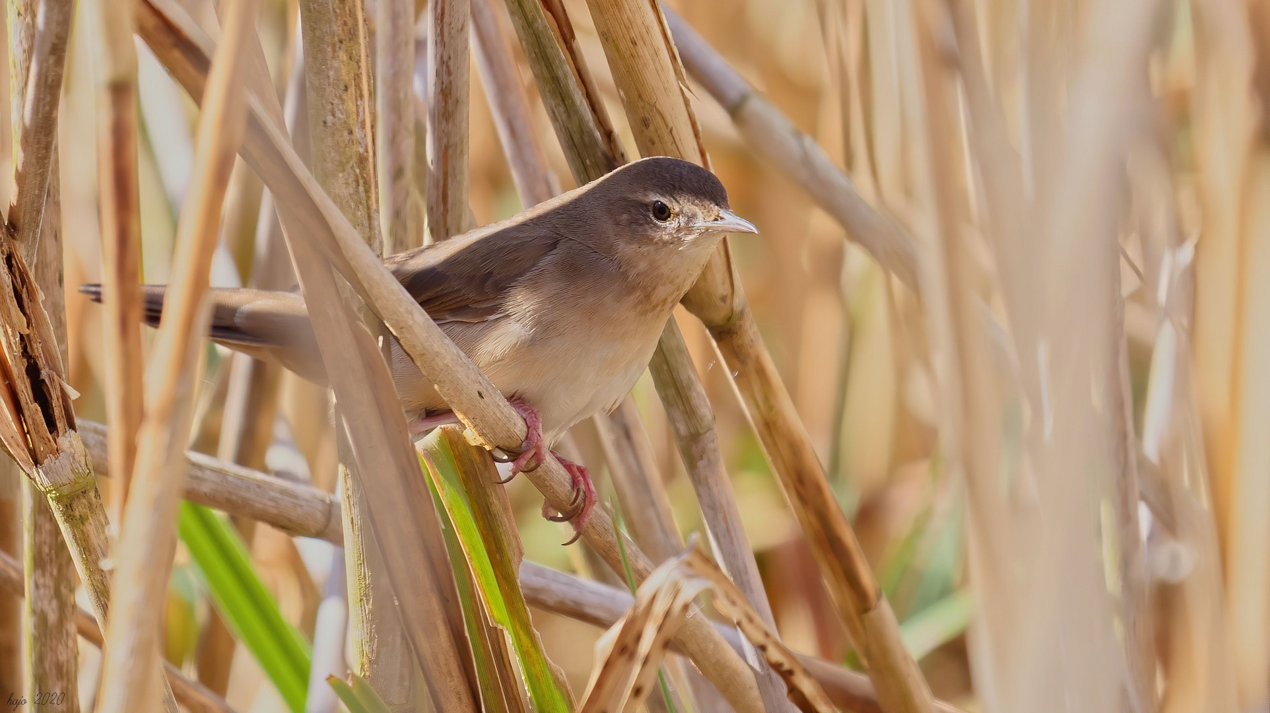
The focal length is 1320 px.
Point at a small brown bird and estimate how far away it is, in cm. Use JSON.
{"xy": [529, 299], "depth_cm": 26.3}
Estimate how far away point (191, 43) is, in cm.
15.9
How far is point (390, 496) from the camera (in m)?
0.177
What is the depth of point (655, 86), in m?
0.215
